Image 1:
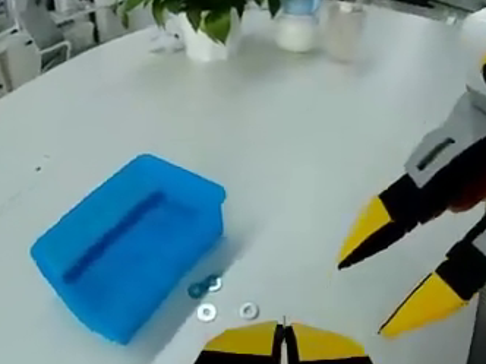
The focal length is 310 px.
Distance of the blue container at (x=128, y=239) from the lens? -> 30.7 centimetres.
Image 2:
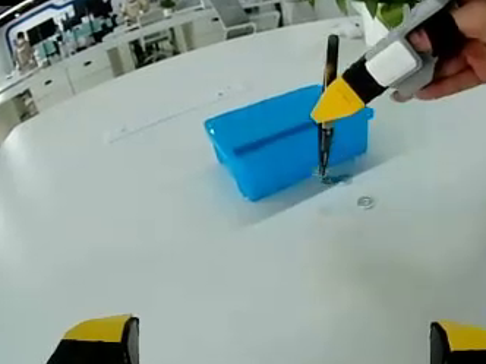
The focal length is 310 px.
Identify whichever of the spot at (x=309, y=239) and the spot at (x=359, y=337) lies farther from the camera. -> The spot at (x=309, y=239).
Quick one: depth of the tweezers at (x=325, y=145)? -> 24.6 centimetres.
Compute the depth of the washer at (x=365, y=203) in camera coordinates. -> 27.8 centimetres.
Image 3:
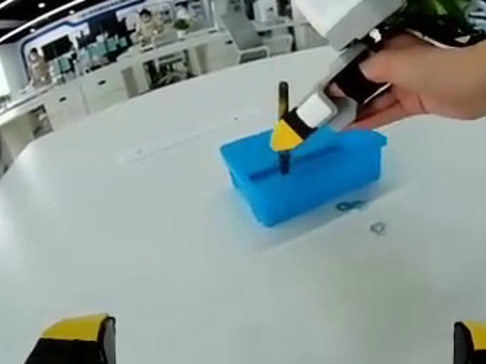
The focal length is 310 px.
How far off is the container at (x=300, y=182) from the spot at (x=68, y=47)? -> 509.6 centimetres.
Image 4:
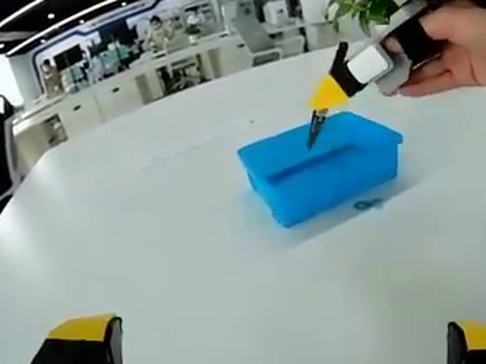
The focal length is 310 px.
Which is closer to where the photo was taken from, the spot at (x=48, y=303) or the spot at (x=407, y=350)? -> The spot at (x=407, y=350).
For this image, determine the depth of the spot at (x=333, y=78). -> 23.1 centimetres.
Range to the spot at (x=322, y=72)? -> 81.6 centimetres.
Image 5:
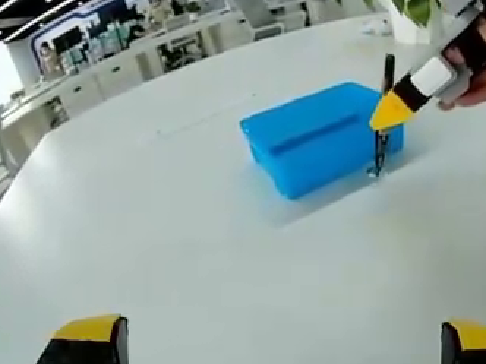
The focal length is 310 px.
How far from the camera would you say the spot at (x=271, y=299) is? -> 22.9 centimetres.
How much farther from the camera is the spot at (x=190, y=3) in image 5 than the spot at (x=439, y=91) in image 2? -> 440.8 centimetres.
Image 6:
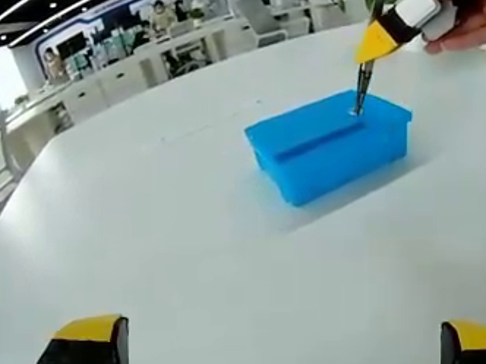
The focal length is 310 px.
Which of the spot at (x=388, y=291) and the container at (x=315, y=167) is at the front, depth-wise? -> The spot at (x=388, y=291).
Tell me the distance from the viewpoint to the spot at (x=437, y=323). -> 16.7 centimetres.
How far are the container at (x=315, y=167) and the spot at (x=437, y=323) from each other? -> 18.1 centimetres.
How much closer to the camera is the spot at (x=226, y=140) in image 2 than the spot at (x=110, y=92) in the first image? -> 21.4 centimetres.
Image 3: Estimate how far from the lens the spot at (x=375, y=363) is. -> 17.1 centimetres.
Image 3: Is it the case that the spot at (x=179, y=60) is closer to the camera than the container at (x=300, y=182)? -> No.
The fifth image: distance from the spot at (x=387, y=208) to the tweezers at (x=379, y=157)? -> 4.9 centimetres.
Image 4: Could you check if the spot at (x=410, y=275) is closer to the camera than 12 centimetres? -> No.
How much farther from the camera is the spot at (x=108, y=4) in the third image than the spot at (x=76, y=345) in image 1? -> 423.3 centimetres.
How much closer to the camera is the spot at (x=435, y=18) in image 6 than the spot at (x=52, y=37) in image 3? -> 428.7 centimetres.
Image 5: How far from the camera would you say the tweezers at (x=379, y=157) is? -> 27.0 centimetres.
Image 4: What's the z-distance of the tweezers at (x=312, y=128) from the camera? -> 29.1 centimetres.
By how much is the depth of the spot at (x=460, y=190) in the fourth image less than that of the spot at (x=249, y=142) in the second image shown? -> 11.6 centimetres.
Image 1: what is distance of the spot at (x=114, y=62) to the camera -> 75.9 centimetres.
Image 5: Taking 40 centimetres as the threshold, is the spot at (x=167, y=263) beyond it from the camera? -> No.
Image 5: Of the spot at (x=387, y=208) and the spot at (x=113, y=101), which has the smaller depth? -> The spot at (x=387, y=208).
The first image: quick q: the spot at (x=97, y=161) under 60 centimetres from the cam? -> Yes.
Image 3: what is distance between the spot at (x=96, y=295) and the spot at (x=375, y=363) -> 26.9 centimetres.
